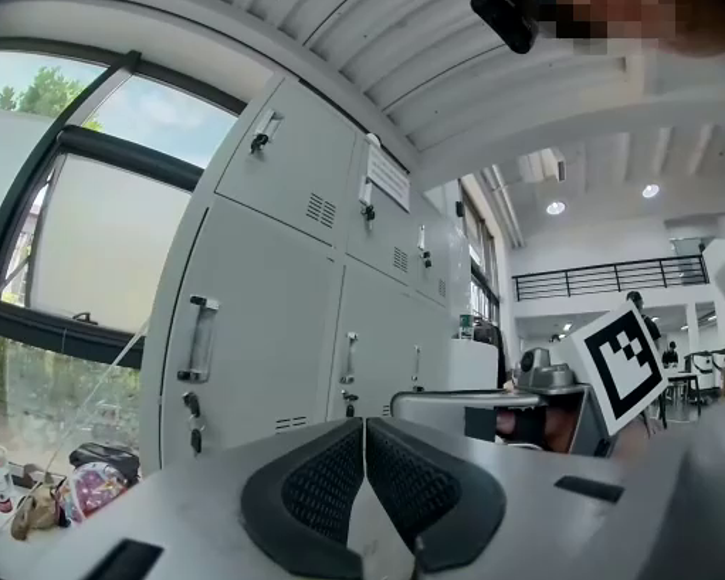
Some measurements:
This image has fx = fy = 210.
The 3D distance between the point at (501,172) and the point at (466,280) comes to 4629 millimetres.
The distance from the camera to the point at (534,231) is 5368 millimetres.
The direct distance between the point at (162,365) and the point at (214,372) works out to 68 millimetres.
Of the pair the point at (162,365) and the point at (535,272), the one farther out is the point at (535,272).
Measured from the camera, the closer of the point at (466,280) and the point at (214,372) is the point at (214,372).
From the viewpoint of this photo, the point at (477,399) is 115 millimetres away.
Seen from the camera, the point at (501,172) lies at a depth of 4018 millimetres.
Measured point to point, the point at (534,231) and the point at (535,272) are 1243 millimetres apart.
